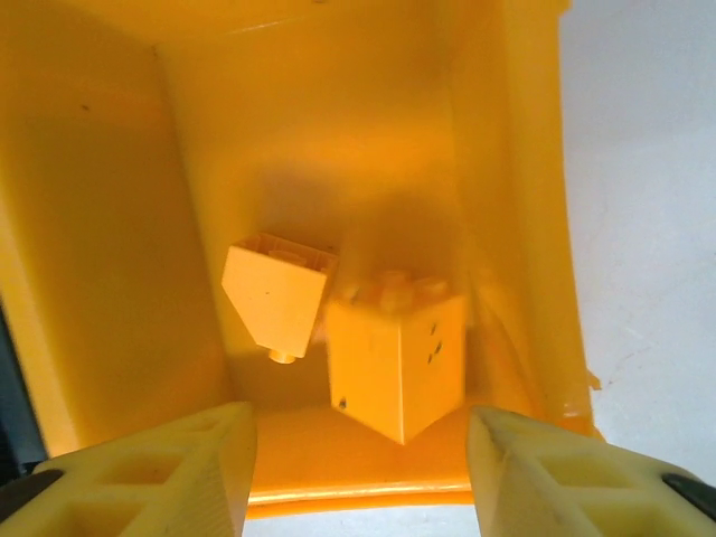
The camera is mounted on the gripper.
<question>How far ahead of the fingertips is the yellow container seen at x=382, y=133, measured along the gripper's pointing direction?</question>
<answer>8.8 cm.</answer>
<question>wrist camera vertical offset from the gripper axis to the yellow container</question>
<answer>Up 4.6 cm.</answer>
<question>How far must I translate sideways so my jaws align with the yellow container?</question>
<answer>Right 0.7 cm.</answer>
